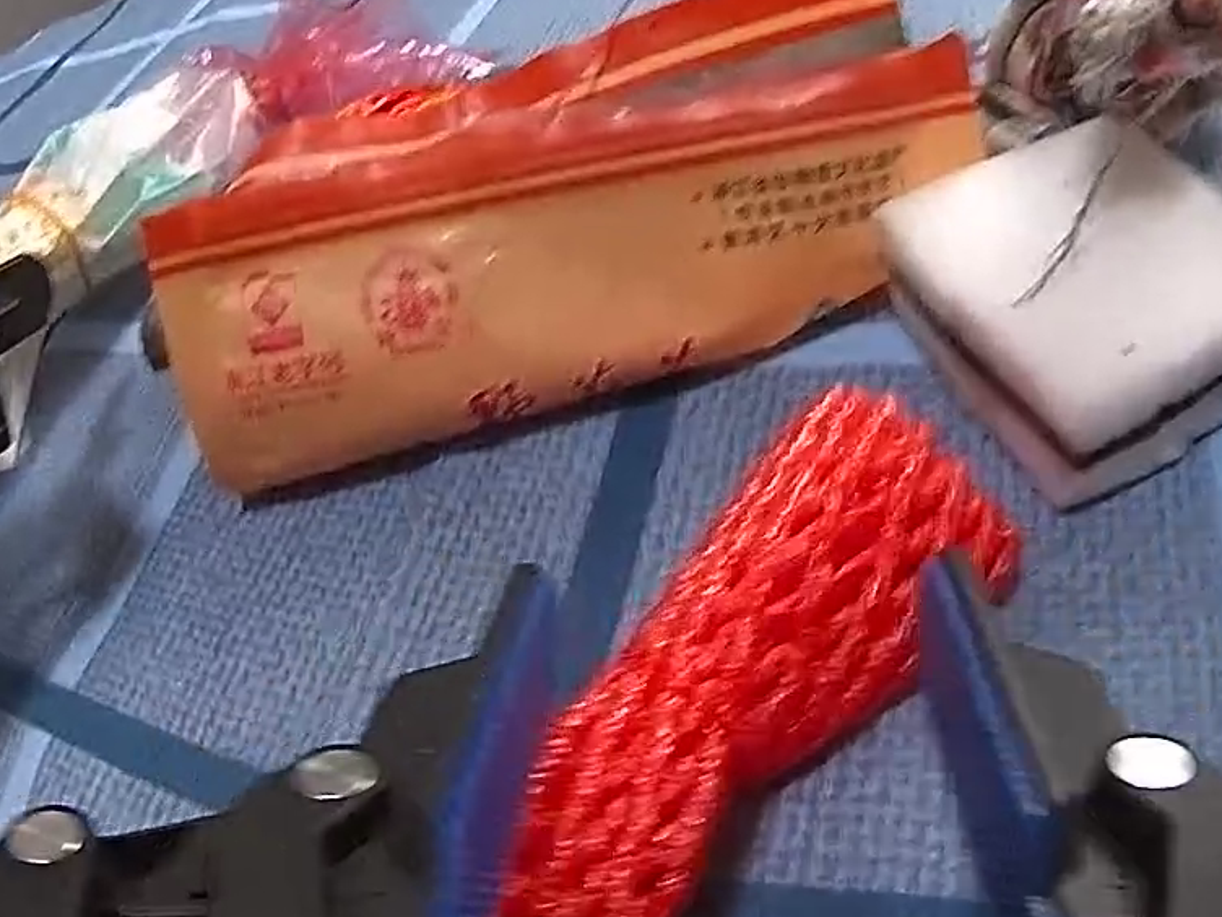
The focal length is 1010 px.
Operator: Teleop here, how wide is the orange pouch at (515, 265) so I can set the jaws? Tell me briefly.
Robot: Maybe 2.1 inches.
